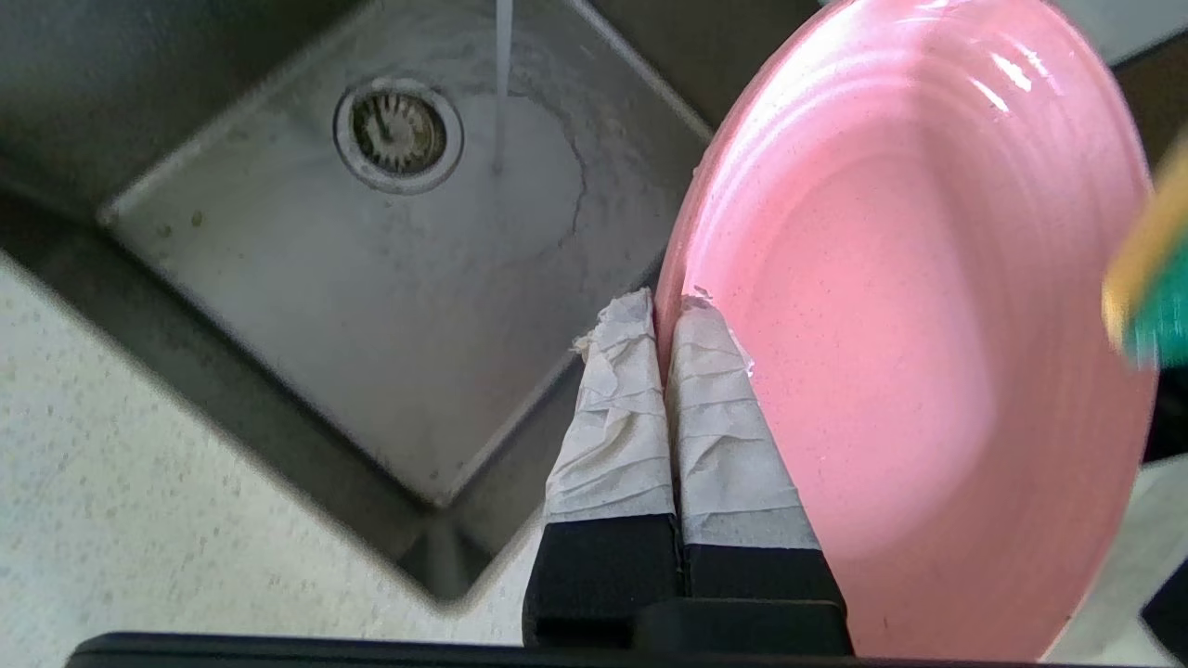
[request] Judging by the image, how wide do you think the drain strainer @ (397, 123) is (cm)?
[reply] 12 cm
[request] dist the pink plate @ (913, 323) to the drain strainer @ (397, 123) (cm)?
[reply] 53 cm
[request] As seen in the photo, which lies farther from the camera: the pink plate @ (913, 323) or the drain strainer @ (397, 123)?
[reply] The drain strainer
